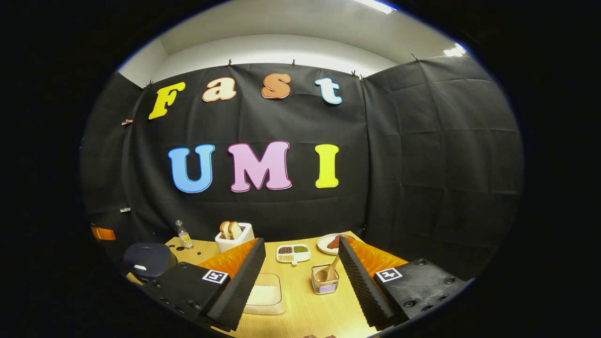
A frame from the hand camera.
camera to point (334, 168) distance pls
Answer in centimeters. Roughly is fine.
100 cm

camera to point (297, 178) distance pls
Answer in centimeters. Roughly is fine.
91 cm

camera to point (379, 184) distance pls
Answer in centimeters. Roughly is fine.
102 cm

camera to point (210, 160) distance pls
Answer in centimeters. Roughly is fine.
76 cm

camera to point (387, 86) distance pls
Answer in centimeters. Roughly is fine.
100 cm

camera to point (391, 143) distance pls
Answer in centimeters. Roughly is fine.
98 cm

